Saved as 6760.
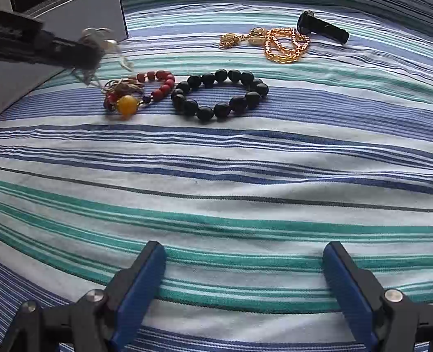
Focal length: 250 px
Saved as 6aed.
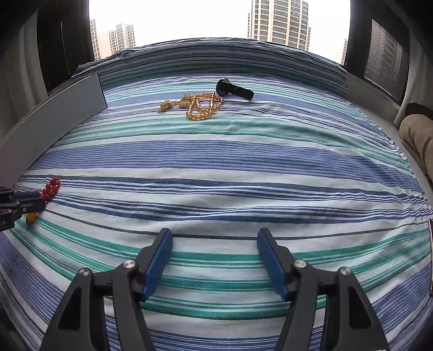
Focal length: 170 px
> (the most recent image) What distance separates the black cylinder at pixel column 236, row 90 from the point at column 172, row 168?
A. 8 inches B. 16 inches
A
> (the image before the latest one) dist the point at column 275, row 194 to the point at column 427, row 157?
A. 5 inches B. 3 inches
A
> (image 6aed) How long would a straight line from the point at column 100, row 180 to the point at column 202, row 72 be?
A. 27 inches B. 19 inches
B
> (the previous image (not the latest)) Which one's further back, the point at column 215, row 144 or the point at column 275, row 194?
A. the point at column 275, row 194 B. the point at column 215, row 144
B
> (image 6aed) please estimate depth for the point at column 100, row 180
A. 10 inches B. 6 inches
B
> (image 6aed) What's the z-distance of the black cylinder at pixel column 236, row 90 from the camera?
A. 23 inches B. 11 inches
B
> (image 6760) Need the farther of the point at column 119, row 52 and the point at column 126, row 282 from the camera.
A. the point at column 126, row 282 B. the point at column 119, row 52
B
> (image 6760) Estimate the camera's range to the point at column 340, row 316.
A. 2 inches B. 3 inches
B
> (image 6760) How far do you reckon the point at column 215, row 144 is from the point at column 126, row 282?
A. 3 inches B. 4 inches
B
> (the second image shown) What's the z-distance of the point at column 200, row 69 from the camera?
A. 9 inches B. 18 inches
B
